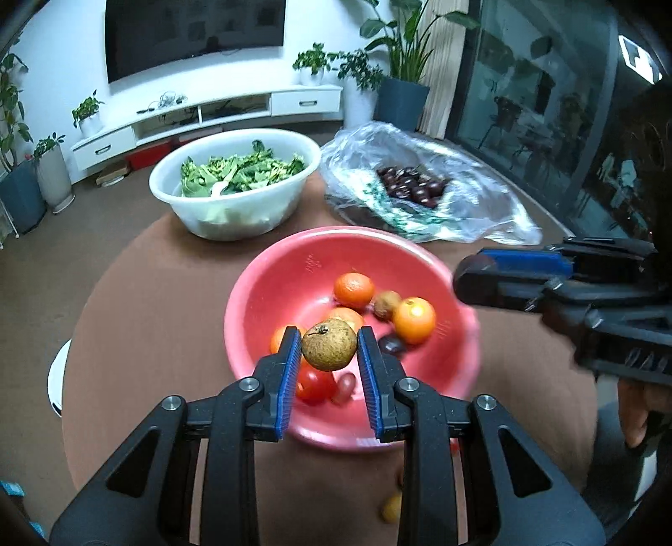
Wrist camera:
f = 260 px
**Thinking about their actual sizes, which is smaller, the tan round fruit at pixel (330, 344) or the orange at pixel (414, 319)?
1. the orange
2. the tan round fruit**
2

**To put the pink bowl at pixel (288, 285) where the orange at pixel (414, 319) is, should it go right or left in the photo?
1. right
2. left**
1

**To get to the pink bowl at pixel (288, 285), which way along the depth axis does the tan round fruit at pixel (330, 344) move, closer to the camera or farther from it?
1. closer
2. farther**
2

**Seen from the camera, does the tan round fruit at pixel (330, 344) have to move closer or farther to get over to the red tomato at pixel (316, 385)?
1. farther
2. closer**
1

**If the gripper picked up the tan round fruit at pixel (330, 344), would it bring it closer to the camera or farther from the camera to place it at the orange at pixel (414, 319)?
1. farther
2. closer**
1

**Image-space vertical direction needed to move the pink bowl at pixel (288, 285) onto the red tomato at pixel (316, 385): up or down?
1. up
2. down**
2

